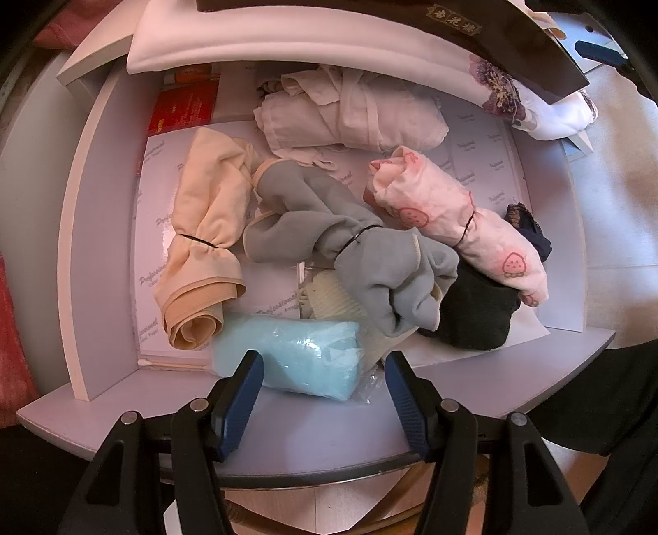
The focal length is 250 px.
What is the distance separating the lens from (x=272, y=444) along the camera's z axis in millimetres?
94

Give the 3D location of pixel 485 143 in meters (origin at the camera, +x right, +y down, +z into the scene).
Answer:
(0.170, -0.146, 0.198)

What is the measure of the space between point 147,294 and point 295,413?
146mm

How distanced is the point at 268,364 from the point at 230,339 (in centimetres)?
2.9

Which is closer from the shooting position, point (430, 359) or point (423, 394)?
point (423, 394)

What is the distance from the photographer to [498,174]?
200 millimetres

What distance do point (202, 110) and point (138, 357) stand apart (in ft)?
0.729

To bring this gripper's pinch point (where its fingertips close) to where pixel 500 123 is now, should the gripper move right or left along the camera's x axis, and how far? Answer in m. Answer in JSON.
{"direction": "right", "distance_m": 0.211}

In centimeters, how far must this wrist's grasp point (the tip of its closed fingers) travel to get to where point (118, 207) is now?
19.2

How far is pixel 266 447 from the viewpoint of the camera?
0.300ft

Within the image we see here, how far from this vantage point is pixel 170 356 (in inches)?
6.61

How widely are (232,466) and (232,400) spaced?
33 millimetres

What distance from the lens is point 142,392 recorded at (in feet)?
0.420

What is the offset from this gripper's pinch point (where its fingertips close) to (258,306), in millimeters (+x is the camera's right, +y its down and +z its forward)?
(-46, -17, 42)

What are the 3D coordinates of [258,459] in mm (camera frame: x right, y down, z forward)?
(-28, 73, 83)

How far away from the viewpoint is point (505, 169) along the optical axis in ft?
0.663

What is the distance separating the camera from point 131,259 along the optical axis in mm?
164

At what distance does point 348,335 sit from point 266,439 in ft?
0.224

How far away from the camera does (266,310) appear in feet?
0.567

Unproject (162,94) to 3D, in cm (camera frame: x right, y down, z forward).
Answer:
(-16.6, -19.1, 16.3)

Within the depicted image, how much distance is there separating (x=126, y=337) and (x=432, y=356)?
0.820ft

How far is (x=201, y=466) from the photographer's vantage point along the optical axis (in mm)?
46

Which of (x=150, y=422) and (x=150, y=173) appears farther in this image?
(x=150, y=173)

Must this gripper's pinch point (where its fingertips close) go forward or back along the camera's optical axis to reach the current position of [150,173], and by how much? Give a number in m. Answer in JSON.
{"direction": "forward", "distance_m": 0.034}

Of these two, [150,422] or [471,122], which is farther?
[471,122]
